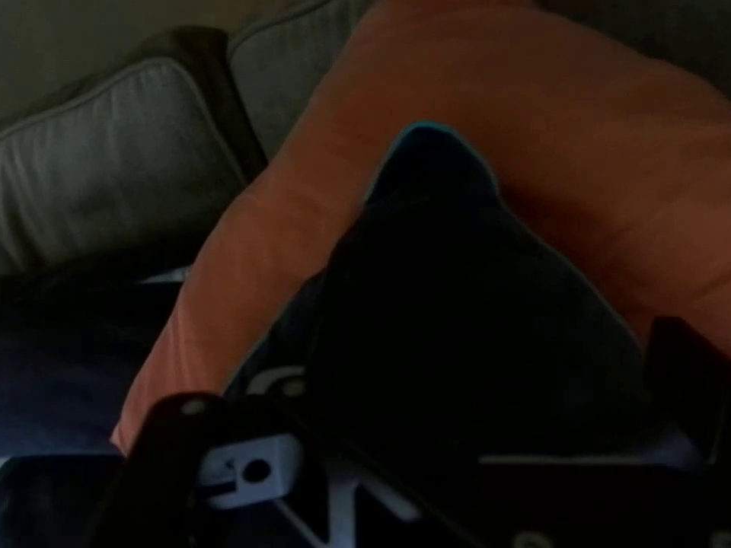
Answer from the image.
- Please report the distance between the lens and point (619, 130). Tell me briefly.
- In camera coordinates, point (619, 130) has a depth of 24.8 cm.
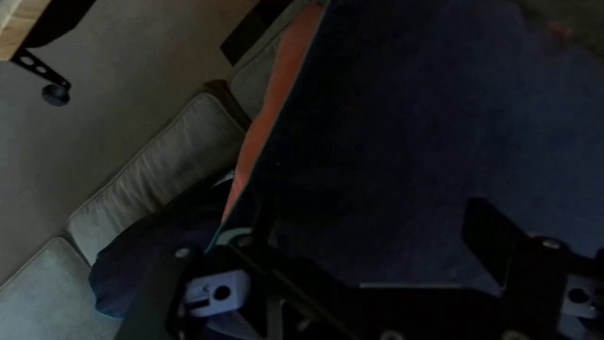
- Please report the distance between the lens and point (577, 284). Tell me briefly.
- In camera coordinates, point (577, 284) has a depth of 11.1 cm.
